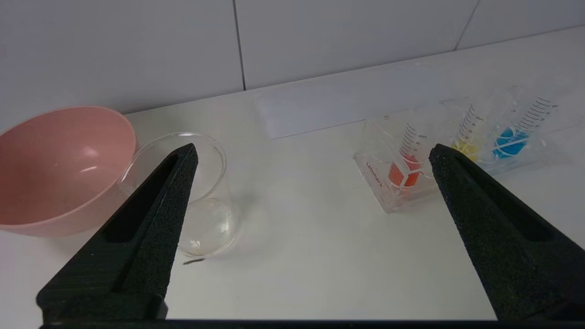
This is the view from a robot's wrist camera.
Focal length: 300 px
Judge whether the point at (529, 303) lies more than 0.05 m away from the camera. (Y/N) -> Y
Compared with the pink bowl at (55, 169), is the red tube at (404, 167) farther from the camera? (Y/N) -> N
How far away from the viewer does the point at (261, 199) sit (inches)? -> Roughly 13.7 in.
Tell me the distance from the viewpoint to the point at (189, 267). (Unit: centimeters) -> Close to 30.0 cm.
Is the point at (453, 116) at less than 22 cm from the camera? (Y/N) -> N
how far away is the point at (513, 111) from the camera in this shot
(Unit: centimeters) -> The depth is 32.6 cm.
